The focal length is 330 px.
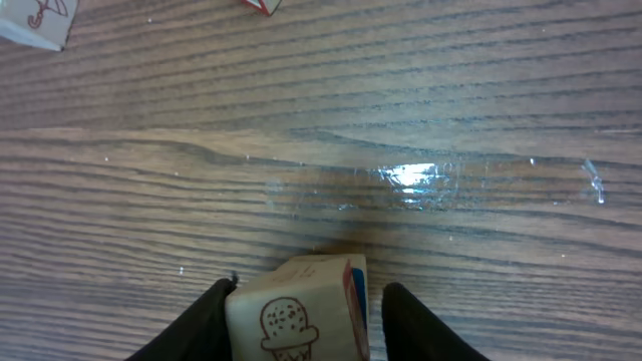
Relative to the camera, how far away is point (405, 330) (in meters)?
0.073

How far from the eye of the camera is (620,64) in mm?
126

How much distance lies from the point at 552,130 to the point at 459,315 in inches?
3.20

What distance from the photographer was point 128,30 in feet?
0.524

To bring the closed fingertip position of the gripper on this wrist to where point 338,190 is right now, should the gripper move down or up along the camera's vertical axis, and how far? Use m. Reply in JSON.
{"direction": "up", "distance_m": 0.030}

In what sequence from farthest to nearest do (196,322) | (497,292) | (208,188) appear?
1. (208,188)
2. (497,292)
3. (196,322)

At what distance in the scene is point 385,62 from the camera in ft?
0.457

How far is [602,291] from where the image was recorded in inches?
4.73

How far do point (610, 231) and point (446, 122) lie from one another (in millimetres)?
72

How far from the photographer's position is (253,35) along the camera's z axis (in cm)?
15.0

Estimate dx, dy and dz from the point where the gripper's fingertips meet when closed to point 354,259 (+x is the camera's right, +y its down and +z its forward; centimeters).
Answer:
(1.4, -0.5, 2.8)

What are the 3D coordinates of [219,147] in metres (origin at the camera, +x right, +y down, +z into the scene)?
(-0.045, -0.014, 0.147)

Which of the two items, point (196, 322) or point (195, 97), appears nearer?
point (196, 322)

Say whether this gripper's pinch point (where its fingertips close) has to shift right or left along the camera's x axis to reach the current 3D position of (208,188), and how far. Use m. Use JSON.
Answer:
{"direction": "left", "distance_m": 0.049}

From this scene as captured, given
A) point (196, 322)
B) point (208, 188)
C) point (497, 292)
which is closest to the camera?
point (196, 322)

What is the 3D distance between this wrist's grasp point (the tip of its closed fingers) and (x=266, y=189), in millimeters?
61

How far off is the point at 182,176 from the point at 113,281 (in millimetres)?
58

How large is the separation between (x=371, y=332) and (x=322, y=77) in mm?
109

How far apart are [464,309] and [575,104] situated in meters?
0.091

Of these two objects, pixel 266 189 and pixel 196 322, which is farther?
pixel 266 189

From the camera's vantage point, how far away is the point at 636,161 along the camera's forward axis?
0.400 ft

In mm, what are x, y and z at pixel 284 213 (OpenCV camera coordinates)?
(-14, 15, 140)

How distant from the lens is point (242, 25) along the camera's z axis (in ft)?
0.495

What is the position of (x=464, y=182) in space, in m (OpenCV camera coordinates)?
(0.059, 0.001, 0.130)

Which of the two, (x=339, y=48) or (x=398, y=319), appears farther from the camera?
(x=339, y=48)

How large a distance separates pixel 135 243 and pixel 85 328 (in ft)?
0.151

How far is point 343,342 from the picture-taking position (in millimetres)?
74
